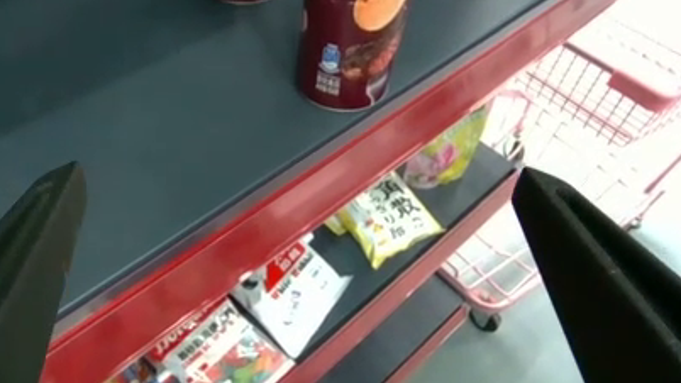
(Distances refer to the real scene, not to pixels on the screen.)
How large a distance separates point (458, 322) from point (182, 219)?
3.494 ft

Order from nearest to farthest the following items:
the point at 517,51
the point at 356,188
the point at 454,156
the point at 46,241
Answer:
the point at 46,241 < the point at 356,188 < the point at 517,51 < the point at 454,156

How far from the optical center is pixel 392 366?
45.10 inches

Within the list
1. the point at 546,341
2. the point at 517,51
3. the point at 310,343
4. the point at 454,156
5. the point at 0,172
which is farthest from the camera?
the point at 546,341

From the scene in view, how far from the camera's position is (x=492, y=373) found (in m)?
1.304

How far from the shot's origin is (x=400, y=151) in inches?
16.07

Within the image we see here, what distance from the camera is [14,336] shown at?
0.080 metres

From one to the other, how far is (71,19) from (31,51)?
0.046 metres

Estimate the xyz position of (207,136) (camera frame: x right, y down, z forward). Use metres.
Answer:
(-0.086, -0.035, 0.353)

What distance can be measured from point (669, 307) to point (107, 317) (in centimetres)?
24.8

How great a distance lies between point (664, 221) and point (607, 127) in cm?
94.1

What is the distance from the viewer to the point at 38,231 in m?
0.092

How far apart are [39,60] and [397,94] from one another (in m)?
0.260

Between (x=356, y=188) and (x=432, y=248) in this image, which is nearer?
(x=356, y=188)

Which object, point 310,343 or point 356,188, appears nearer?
point 356,188

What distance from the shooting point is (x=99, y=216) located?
30.3cm

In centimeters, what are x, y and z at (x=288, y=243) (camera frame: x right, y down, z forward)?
(-3.4, 3.3, 35.3)

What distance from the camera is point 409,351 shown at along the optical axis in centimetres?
117.3

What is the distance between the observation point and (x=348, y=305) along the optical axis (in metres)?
0.757

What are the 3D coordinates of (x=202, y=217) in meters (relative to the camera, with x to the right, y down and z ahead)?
(-0.079, 0.015, 0.310)

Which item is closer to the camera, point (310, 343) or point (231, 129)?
point (231, 129)

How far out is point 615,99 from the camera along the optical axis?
2.763 ft

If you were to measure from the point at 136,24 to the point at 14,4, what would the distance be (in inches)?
4.19
